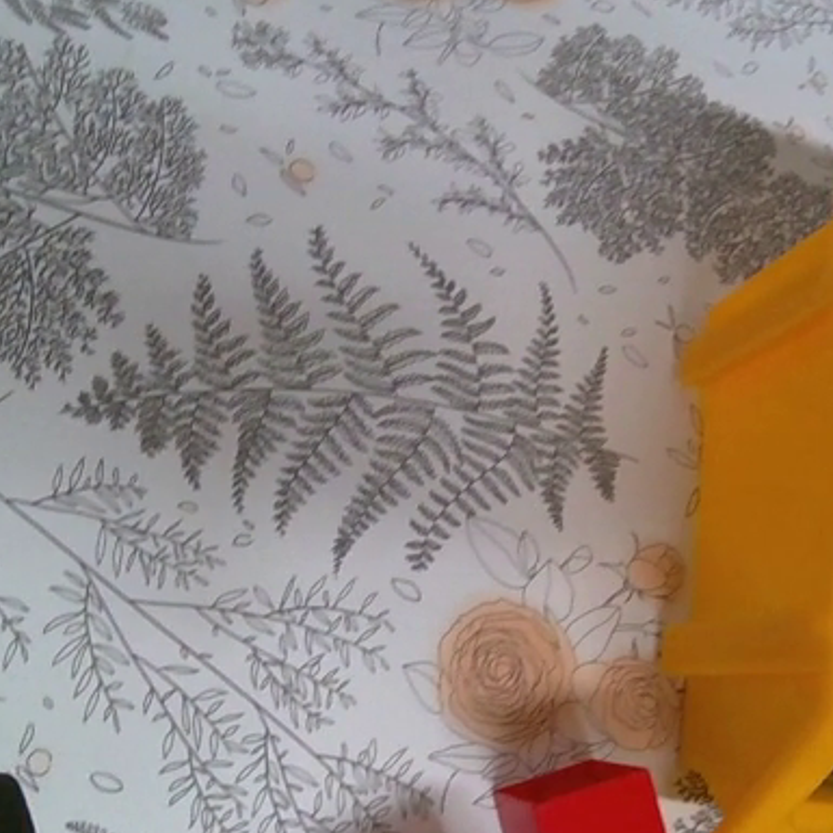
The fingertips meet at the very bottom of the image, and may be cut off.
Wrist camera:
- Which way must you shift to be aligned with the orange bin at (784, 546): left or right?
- right
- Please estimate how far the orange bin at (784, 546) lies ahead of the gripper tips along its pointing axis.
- 4.3 in
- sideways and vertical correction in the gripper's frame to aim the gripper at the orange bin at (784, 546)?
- right: 3.3 in; down: 1.0 in
